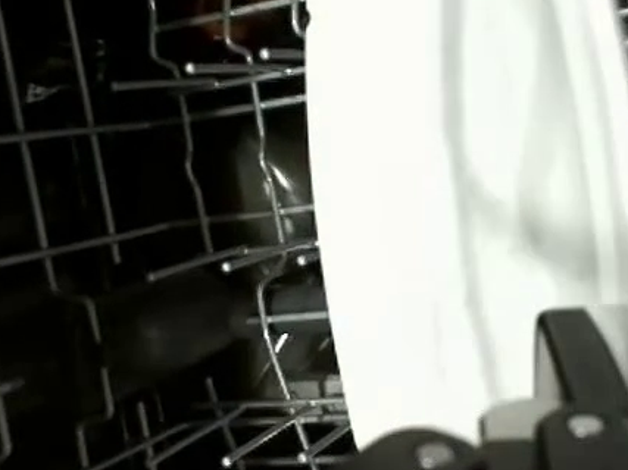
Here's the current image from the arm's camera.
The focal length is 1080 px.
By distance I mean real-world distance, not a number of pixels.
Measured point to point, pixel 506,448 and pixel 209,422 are 51 cm apart.
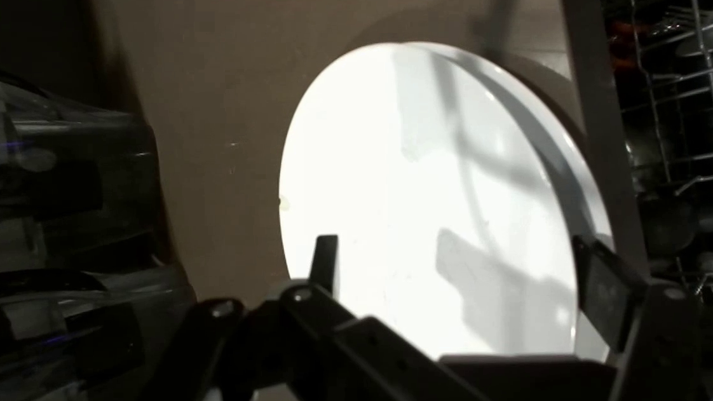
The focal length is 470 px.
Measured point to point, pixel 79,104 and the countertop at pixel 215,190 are 20 cm apart.
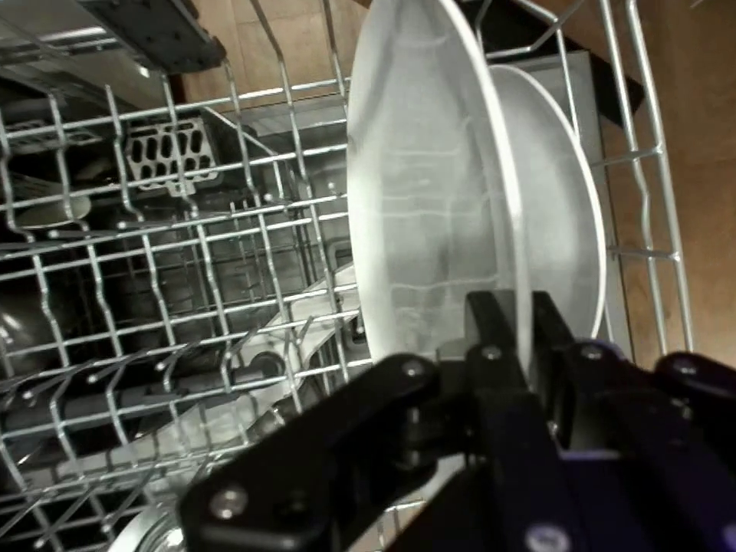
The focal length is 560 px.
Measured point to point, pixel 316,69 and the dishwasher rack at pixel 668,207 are 85 cm apart.
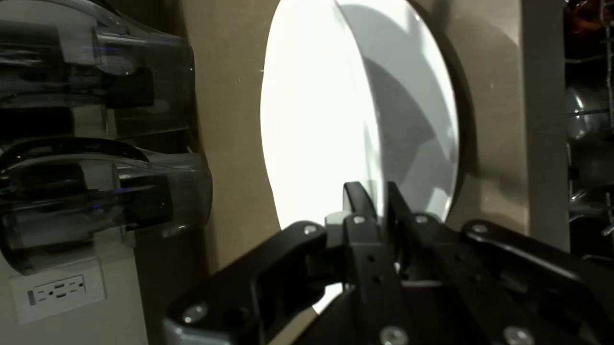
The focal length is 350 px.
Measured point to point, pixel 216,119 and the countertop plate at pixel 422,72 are 36 cm apart.
